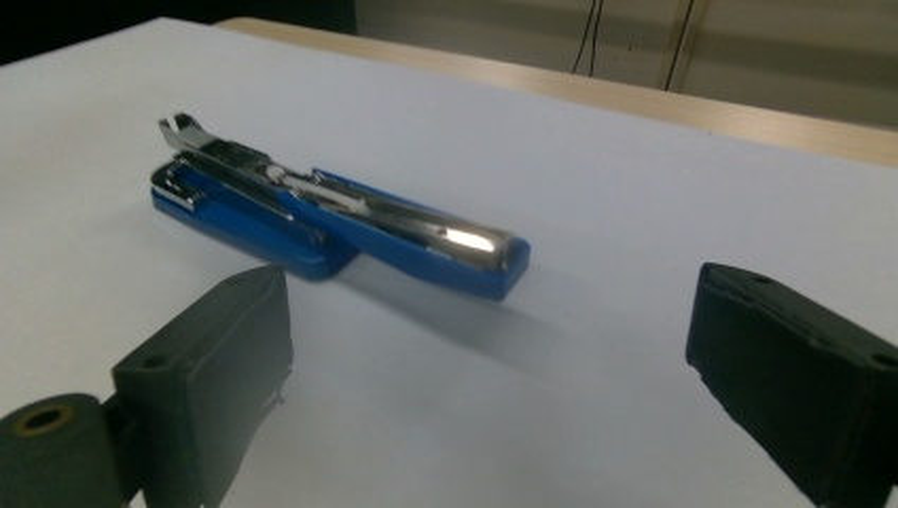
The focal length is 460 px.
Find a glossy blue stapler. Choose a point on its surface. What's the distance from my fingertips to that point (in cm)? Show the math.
Where the fingertips would meet: at (484, 280), depth ≈ 11.2 cm
Glossy blue stapler: at (303, 216), depth ≈ 20.4 cm
Forward = object depth - fingertip depth = 20.4 - 11.2 = 9.2 cm
Right of the fingertips ≈ -7.3 cm
Down from the fingertips ≈ -2.3 cm
Total distance = √(forward² + right² + down²) = √(9.2² + (-7.3)² + (-2.3)²) = 12.0 cm
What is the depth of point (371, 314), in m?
0.192
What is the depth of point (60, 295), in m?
0.206
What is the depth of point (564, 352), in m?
0.174
